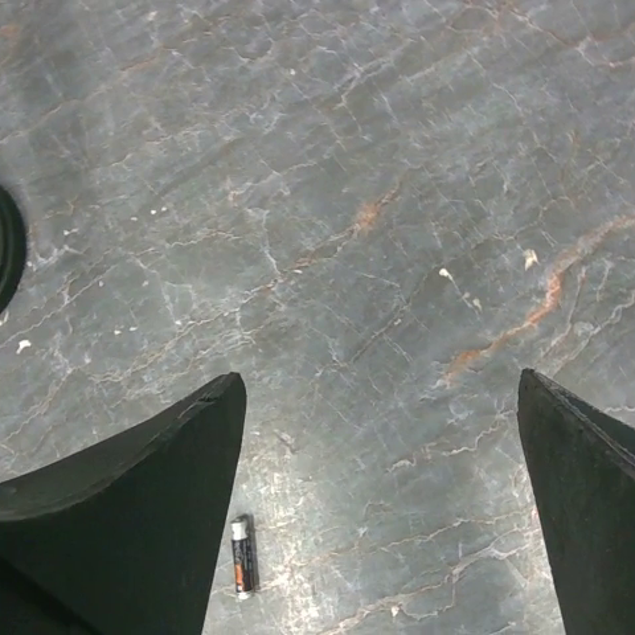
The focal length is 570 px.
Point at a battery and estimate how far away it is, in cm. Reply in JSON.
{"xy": [241, 523], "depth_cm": 32.3}
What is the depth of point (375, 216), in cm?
33.4
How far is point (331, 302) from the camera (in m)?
0.332
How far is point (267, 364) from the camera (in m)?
0.334
